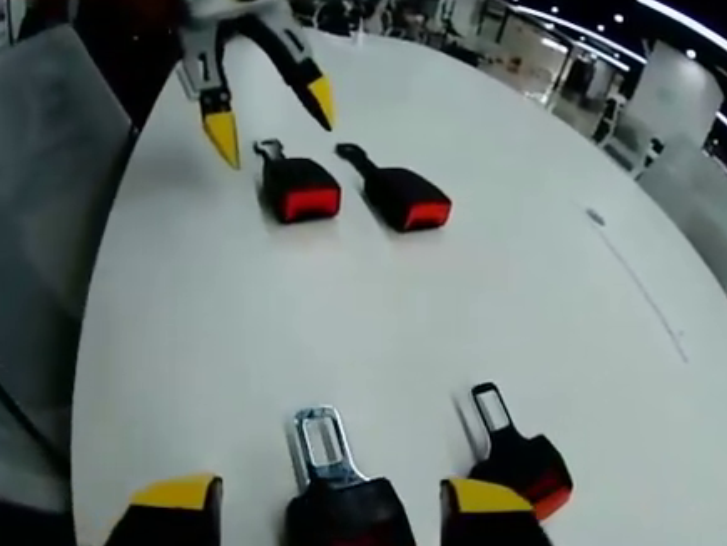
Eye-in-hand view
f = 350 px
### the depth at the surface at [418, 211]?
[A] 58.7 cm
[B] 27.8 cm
B

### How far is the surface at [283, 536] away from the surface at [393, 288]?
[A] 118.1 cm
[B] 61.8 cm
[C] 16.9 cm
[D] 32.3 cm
C

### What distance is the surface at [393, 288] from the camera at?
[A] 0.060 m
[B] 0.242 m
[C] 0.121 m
B

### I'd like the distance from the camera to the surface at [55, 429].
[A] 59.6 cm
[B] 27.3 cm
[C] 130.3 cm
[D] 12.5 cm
D

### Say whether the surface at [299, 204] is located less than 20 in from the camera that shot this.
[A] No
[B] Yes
B

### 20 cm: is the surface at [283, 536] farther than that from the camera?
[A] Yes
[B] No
B

